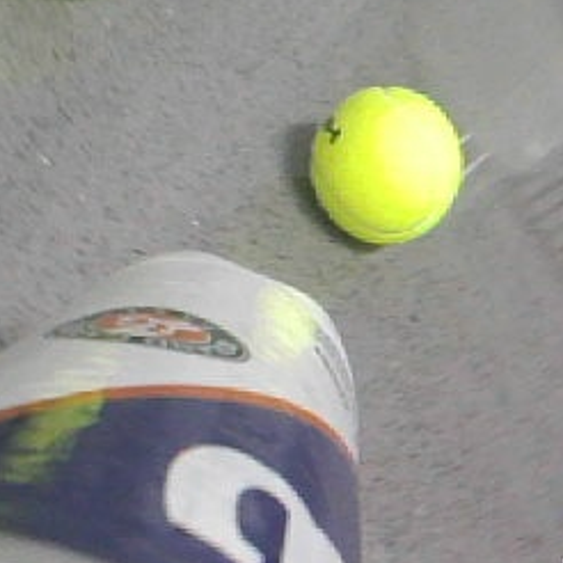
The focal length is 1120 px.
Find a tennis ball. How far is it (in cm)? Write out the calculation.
Location: (385, 156)
Opposite edges: (338, 223), (438, 106)
Size in the image = √((438 − 338)² + (223 − 106)²) = 154 px
Physical size ≈ 6.3 cm
Distance = focal length × physical size ÷ size in the image = 1120 × 6.3 ÷ 154 = 45.8 cm
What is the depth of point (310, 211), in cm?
48.3
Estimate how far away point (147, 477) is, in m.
0.107
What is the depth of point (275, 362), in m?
0.163
